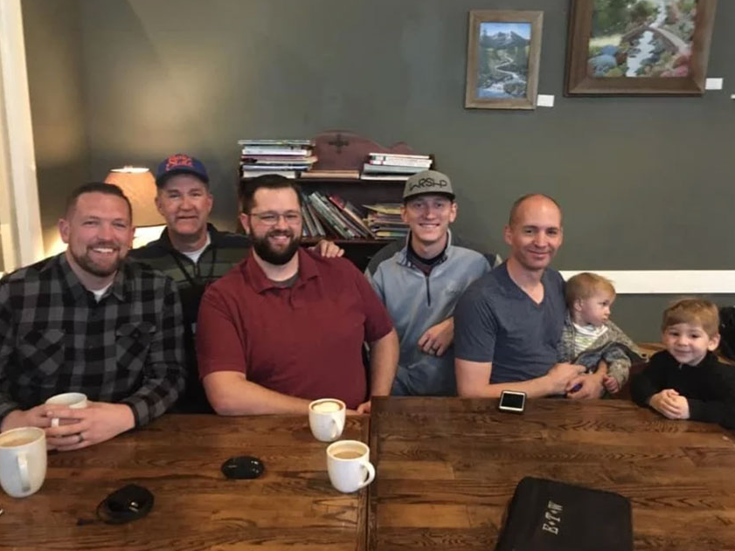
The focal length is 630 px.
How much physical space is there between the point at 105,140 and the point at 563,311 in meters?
2.35

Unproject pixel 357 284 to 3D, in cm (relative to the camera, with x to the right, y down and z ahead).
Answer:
(-3, 3, 186)

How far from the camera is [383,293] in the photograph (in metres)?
2.17

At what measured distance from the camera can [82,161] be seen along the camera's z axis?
304 cm

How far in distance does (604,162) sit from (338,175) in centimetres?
138

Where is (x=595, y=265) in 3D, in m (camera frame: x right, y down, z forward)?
(1.20, -0.05, 3.32)

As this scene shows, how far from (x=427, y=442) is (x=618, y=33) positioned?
8.41 feet

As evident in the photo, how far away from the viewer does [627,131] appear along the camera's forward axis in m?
3.19

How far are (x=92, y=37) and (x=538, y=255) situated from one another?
244 centimetres

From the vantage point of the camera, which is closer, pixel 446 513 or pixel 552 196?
pixel 446 513

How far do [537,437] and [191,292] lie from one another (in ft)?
3.78

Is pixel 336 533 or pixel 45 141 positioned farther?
pixel 45 141

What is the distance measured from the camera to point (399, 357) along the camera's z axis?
7.09 ft

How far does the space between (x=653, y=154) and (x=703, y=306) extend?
1.89 m

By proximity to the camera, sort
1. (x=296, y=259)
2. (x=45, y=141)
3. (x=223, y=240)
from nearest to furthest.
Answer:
1. (x=296, y=259)
2. (x=223, y=240)
3. (x=45, y=141)

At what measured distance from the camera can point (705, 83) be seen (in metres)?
3.13

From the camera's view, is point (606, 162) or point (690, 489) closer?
point (690, 489)

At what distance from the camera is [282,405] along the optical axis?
1559 millimetres

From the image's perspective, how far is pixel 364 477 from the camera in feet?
3.62

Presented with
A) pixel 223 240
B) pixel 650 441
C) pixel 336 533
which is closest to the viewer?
pixel 336 533

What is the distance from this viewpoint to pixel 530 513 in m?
1.01

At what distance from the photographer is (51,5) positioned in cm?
273

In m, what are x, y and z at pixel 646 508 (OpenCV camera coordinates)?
(0.47, 0.39, 1.07)
